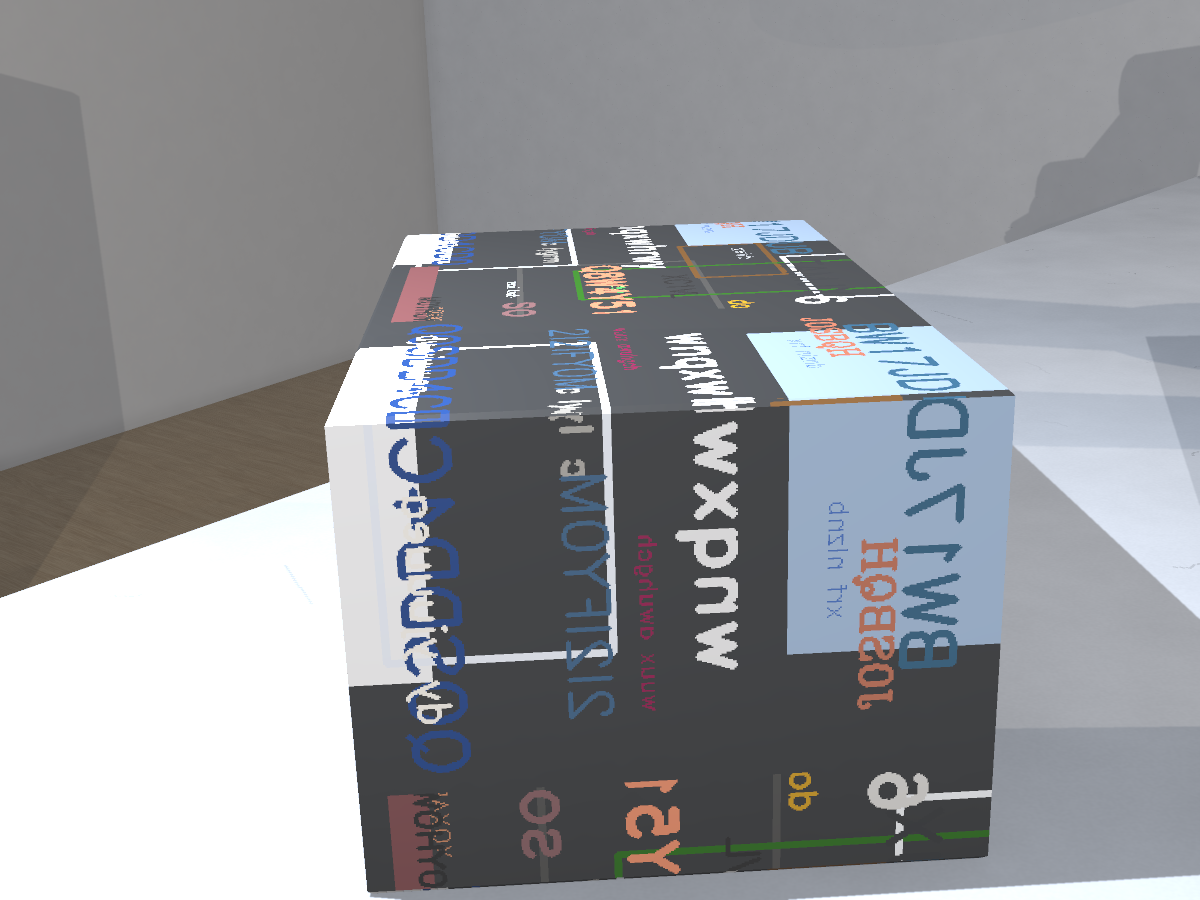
1. Any idea how far the point at <670, 656> is from the box at <664, 561>? Reply in plain English.
I'd say 15 millimetres.
2. What's the depth of the point at <751, 587> in this frame? Reply in plain English.
The camera is 205 millimetres from the point at <751, 587>.
3. depth from camera for the point at <670, 656>
Reply in plain English.
It's 208 millimetres away.
4. quick q: the box at <664, 561> farther from cam than the point at <45, 140>? Return a boolean.
False
5. Estimate the camera's range to the point at <1199, 475>. Reply in plain English.
384 millimetres.
6. Tell me how far into the scene the point at <320, 429> sits, measured from the camera. Reply in plain English.
Close to 3564 millimetres.
